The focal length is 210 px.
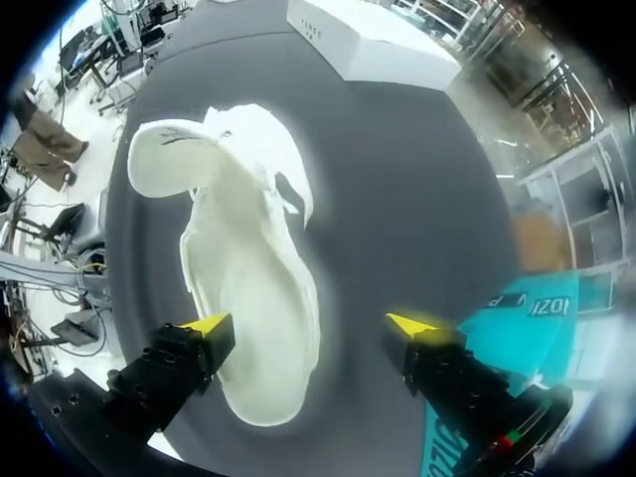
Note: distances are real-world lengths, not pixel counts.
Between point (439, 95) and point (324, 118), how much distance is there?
331 millimetres

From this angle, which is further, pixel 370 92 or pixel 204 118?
pixel 370 92

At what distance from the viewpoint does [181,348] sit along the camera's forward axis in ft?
0.20

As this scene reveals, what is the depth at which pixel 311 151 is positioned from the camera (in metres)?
0.25

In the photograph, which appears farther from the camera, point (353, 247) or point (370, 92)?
point (370, 92)

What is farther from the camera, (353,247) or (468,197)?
(468,197)

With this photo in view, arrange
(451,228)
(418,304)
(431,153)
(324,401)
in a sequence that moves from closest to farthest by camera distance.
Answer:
(324,401) < (418,304) < (451,228) < (431,153)

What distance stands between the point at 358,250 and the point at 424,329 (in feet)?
0.50

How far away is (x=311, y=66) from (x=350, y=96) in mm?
109

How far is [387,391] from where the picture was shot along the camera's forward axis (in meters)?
0.20

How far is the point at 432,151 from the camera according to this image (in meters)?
0.28

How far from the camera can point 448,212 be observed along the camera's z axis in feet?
0.85

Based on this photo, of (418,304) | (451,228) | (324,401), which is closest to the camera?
(324,401)

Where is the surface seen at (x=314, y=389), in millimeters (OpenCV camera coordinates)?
(3, 165, 190)

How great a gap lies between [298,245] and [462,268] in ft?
0.77

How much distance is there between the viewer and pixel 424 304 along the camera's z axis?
226mm

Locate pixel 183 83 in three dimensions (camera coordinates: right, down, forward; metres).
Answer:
(-0.235, -0.286, 0.251)

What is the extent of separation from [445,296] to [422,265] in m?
0.06

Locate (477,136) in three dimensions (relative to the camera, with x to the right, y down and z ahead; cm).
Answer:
(38.0, -23.6, 32.3)

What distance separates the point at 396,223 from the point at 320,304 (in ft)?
0.43

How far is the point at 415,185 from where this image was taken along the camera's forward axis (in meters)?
0.26

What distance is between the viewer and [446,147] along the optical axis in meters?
0.29

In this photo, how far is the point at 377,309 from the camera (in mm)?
217
